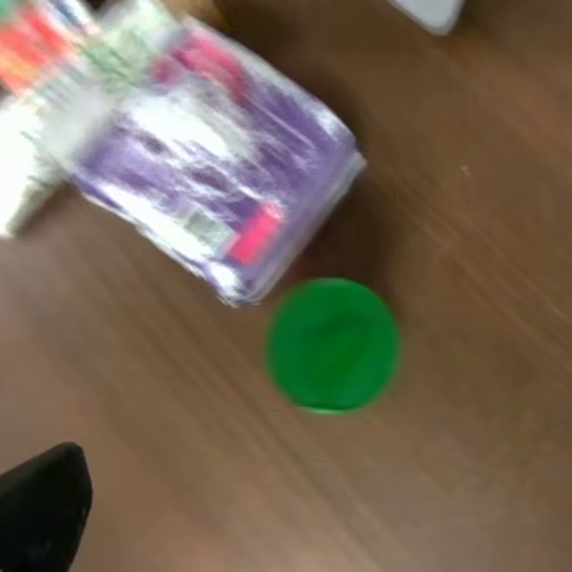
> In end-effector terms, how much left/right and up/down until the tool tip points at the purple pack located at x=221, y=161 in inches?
2.6 inches left and 0.6 inches up
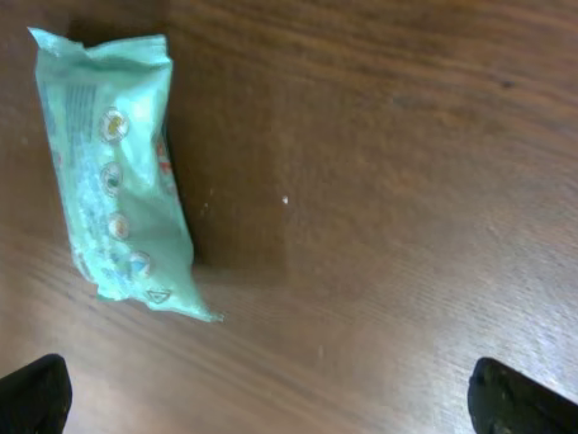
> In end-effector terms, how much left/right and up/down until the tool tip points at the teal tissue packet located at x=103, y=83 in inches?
2.5 inches left and 2.2 inches up
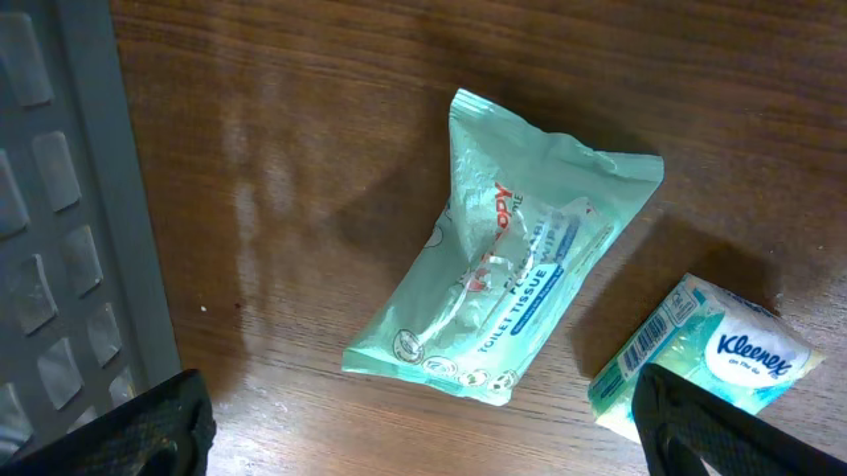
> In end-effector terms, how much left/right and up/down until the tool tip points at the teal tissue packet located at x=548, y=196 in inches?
1.7 inches right and 0.8 inches up
